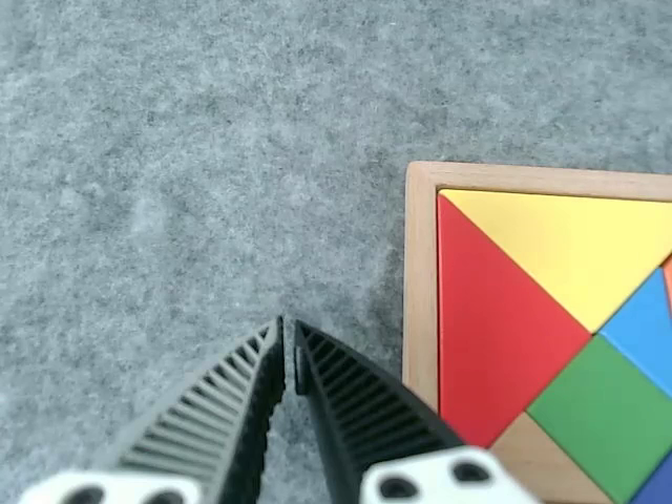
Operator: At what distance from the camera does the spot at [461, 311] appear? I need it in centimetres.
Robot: 15.2
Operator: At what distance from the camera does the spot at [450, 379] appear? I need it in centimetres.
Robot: 14.5
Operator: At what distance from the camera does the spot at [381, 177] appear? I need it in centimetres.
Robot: 17.4
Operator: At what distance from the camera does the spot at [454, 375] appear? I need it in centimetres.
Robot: 14.6
